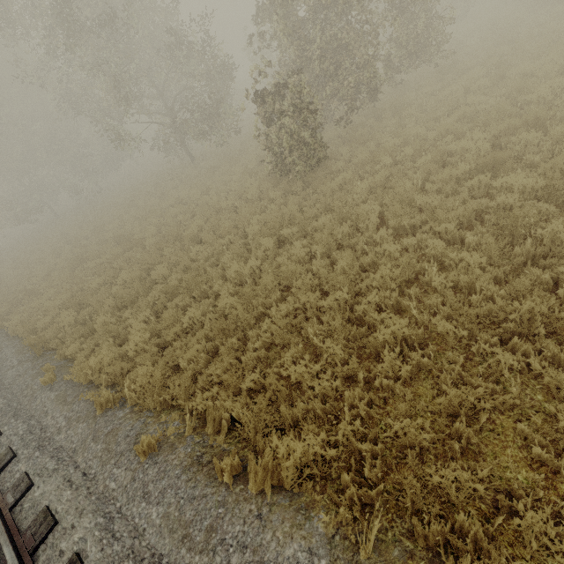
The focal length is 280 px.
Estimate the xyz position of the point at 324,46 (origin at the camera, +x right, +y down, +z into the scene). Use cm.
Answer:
(166, -918, 1098)

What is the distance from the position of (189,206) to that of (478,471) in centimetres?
1404

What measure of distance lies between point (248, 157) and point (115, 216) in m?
10.3

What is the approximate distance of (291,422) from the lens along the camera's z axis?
4.37 meters

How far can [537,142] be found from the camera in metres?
6.68

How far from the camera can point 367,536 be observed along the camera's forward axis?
2.88m

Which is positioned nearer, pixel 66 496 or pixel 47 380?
pixel 66 496

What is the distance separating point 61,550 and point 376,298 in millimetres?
5981

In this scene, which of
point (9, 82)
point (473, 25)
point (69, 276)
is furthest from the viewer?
point (9, 82)

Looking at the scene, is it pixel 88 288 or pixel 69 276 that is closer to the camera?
pixel 88 288

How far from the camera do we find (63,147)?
27.2m

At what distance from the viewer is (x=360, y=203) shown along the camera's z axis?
845cm

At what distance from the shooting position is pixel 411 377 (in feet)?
14.3

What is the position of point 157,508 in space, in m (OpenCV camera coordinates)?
(-1.73, 3.14, 3.90)

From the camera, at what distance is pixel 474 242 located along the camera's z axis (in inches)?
218

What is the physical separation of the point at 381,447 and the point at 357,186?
7.20 m

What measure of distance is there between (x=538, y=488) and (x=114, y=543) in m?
5.04

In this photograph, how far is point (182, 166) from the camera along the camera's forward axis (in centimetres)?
2441

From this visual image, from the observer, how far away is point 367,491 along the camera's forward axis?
11.6 feet

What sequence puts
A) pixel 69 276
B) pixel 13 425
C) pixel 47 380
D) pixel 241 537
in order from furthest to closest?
pixel 69 276, pixel 47 380, pixel 13 425, pixel 241 537

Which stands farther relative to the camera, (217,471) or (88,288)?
(88,288)

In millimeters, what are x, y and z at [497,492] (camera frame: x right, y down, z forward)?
(2365, 2307, 3096)
